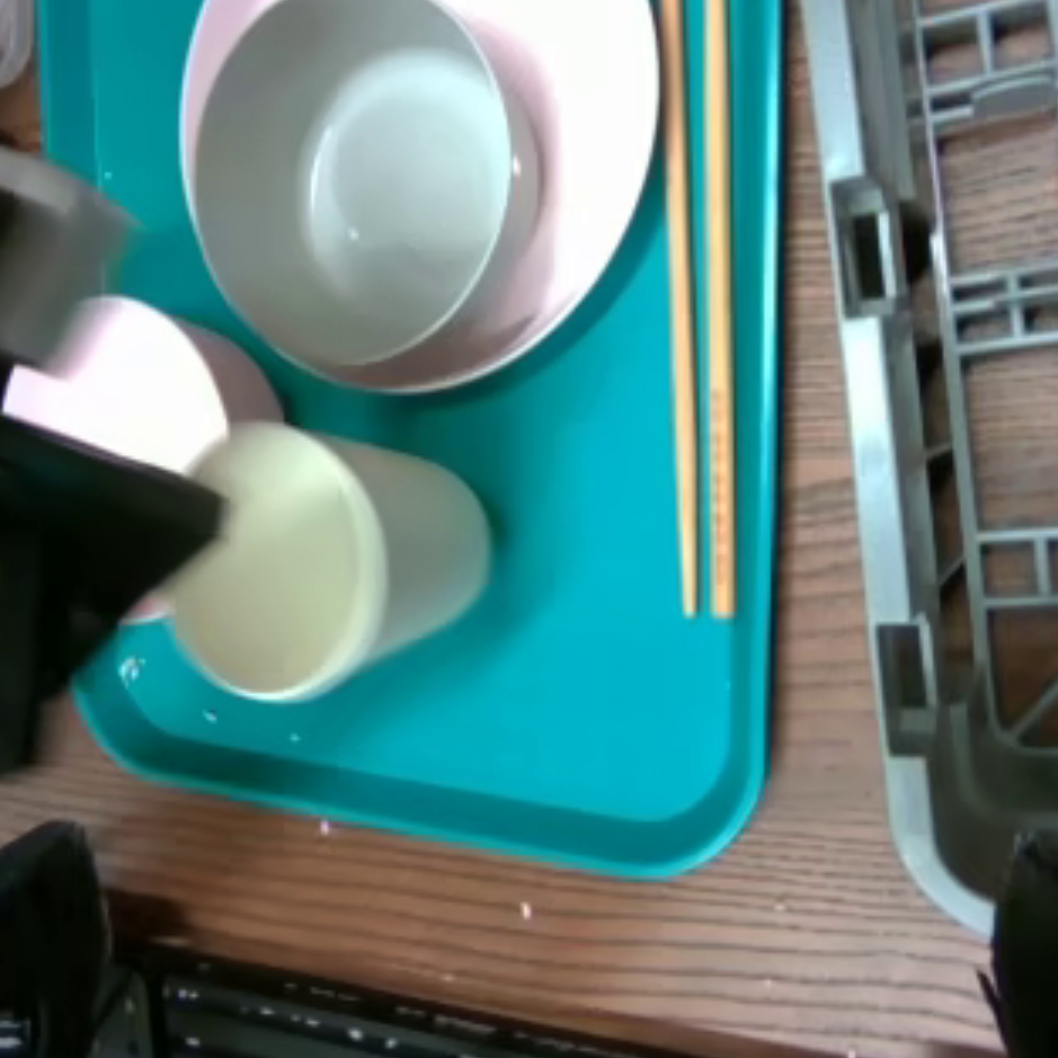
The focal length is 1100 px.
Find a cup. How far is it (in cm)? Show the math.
Location: (339, 569)
Edges: (302, 698), (358, 444)
Apparent span = sqrt((358 - 302)**2 + (698 - 444)**2) = 260 px
True span ~ 7.2 cm
Distance = focal length * true span / apparent span = 1100 * 7.2 / 260 = 30.5 cm
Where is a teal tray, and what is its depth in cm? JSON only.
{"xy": [549, 738], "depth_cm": 38.5}
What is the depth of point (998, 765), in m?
0.29
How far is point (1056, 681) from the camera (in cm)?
30.5
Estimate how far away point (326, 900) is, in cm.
43.9
